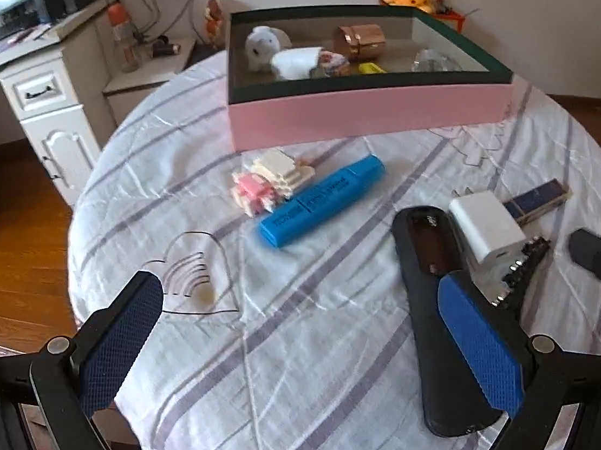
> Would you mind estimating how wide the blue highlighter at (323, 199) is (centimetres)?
2.5 centimetres
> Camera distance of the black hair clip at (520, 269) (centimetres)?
17.5 centimetres
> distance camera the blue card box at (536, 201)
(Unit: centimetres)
21.0 centimetres
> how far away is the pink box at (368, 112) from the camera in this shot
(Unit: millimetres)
277 millimetres
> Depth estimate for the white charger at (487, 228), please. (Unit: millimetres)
188 millimetres
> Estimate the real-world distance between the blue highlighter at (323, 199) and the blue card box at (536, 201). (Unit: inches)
6.6 inches
